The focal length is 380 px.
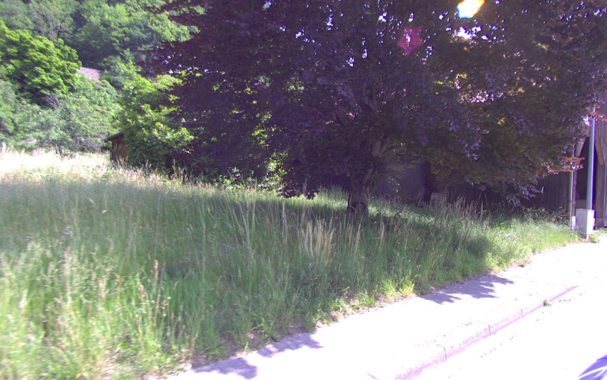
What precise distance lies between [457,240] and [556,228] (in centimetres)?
680

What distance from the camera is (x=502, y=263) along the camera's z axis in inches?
288

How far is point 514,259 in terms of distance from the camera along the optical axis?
771 cm

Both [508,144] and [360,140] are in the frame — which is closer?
[360,140]

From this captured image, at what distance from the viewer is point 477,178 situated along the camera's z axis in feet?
23.6

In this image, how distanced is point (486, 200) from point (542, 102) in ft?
30.2

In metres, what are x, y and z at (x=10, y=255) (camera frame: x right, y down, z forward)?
(-2.68, 0.57, 3.30)

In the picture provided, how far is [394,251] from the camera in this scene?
6.32 m

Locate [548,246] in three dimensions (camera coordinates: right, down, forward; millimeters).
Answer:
(6668, 1479, 10572)

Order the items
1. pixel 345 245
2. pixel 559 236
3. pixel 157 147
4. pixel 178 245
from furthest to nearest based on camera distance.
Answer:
pixel 157 147 → pixel 559 236 → pixel 345 245 → pixel 178 245

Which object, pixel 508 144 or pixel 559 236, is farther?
pixel 559 236

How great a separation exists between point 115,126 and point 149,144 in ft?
13.3

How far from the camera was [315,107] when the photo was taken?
17.3 ft

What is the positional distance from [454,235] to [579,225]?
24.4ft

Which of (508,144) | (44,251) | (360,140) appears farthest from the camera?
(508,144)

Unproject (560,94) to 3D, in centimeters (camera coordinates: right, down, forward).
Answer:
(467, -166, 709)

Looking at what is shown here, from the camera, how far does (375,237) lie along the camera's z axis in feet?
21.3

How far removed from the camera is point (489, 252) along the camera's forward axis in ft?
24.0

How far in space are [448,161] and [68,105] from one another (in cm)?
2507

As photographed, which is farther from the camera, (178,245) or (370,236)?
(370,236)

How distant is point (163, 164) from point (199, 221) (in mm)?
10231

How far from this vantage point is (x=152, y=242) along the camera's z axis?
4871 millimetres

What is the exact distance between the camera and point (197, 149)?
21.0 ft
